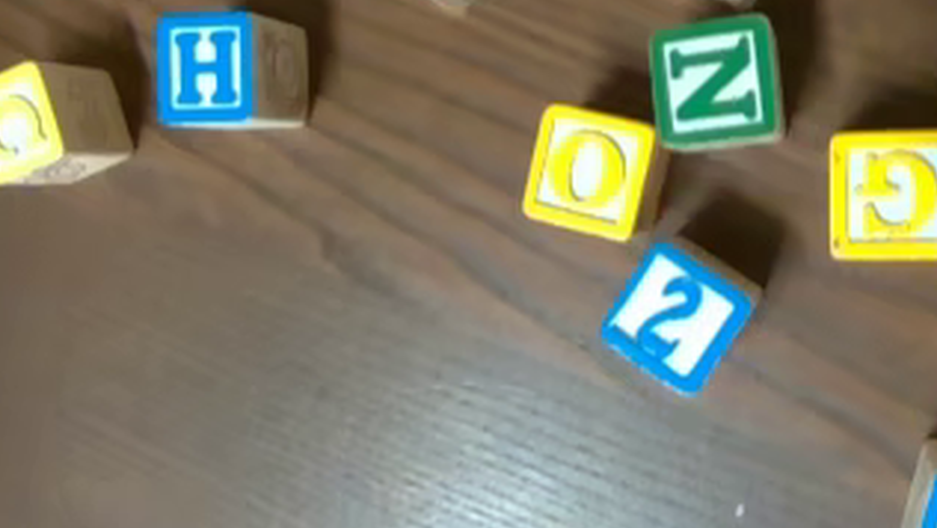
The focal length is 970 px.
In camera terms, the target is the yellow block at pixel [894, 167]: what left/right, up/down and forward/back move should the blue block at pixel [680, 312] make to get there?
right 4.9 cm, then up 3.5 cm, then back 1.4 cm
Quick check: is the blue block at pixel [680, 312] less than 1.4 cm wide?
no
